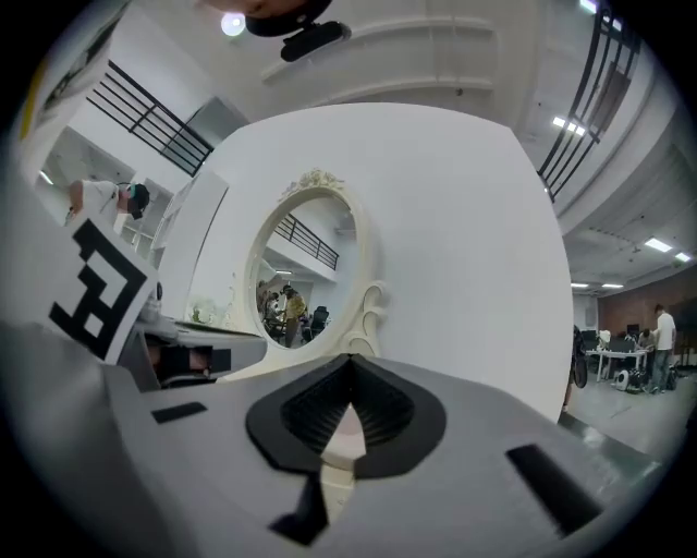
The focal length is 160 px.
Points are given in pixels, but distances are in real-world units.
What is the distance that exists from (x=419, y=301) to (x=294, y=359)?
14.72 inches

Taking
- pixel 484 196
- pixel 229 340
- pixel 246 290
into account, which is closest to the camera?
pixel 229 340

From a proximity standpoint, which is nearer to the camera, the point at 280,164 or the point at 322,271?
the point at 322,271

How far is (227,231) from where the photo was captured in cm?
81.6

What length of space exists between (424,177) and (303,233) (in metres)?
0.475

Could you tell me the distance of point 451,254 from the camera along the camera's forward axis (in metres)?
0.395

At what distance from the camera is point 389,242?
0.454 metres

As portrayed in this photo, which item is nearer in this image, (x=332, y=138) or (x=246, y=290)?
(x=246, y=290)

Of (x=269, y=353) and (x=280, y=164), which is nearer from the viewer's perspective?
(x=269, y=353)

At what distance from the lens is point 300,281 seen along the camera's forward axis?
54.4 cm

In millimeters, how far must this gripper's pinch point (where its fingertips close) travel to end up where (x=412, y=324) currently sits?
348

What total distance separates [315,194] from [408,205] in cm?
36.2

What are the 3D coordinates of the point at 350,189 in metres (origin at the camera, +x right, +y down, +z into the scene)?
(-0.004, -0.285, 0.506)

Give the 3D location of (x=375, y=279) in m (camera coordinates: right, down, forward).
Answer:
(0.062, 0.012, 0.417)

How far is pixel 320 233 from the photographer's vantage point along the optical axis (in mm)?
565

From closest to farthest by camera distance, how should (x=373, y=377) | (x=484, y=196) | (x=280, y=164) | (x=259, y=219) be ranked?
(x=373, y=377) < (x=484, y=196) < (x=259, y=219) < (x=280, y=164)

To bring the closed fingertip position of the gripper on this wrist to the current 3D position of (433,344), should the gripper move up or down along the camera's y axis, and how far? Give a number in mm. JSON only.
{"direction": "down", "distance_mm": 126}

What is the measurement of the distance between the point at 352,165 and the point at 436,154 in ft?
1.056

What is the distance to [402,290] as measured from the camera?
0.423 m

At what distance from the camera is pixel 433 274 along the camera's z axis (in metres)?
0.401

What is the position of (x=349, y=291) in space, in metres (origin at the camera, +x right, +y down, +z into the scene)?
(-0.006, 0.042, 0.411)

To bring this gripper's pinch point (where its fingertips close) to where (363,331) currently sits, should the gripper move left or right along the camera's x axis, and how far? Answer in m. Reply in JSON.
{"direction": "right", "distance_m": 0.036}

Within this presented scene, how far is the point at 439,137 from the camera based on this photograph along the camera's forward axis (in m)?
0.504

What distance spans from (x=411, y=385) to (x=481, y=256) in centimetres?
45.4

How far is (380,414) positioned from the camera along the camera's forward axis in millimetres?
71

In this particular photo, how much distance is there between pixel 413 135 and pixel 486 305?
694mm

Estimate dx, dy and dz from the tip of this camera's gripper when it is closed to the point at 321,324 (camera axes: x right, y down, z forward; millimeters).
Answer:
(-78, 90, 352)
